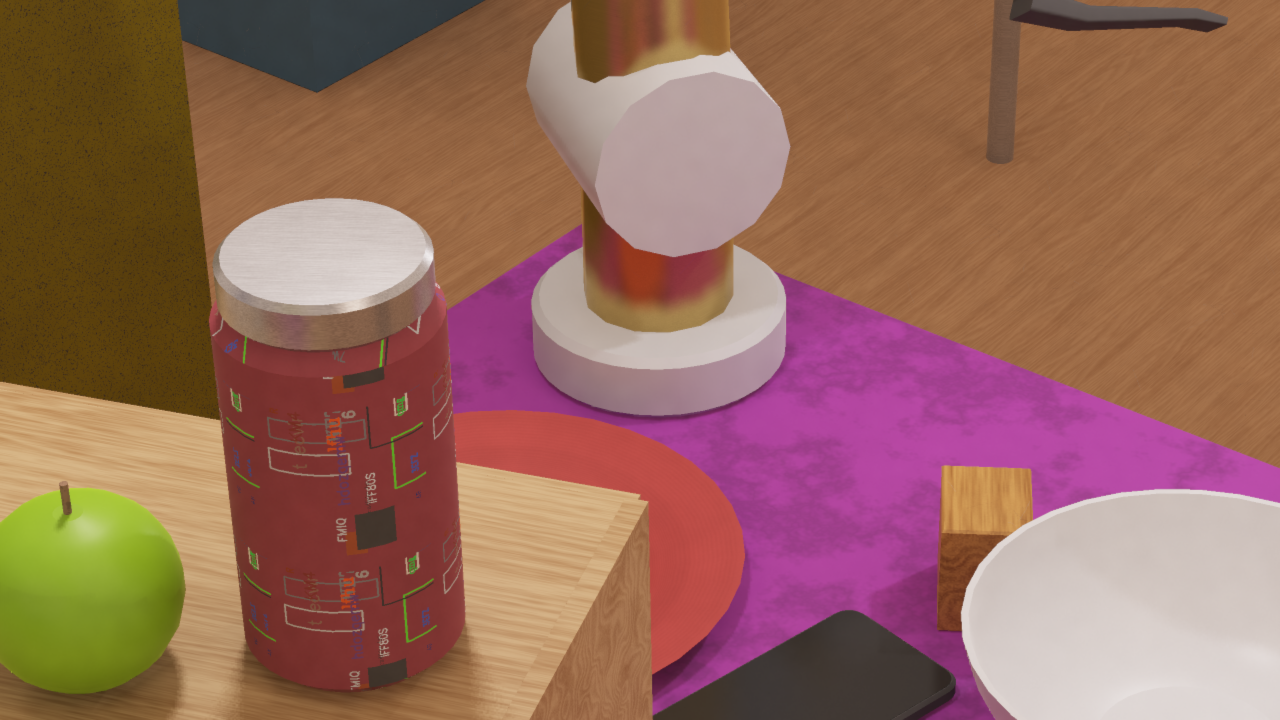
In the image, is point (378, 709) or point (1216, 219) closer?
point (378, 709)

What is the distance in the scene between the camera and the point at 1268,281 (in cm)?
288.2

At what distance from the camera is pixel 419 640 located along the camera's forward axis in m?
0.869

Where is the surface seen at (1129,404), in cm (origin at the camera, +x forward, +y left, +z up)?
(271.1, -44.0, -4.0)

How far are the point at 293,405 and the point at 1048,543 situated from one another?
0.559 metres

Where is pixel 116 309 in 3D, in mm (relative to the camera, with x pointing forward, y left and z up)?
(1888, 328, 32)

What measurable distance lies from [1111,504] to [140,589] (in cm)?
57.2

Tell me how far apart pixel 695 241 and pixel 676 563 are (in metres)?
0.166

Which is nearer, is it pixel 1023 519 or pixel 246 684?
pixel 246 684

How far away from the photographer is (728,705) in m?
1.287

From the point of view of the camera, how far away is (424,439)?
83.7 cm

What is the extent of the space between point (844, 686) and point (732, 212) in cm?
25.9

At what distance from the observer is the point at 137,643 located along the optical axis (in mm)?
856

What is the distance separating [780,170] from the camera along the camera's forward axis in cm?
143.7

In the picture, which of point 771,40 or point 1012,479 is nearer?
point 1012,479

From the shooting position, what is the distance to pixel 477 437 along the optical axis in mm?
1452

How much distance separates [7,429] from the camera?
99.4 cm
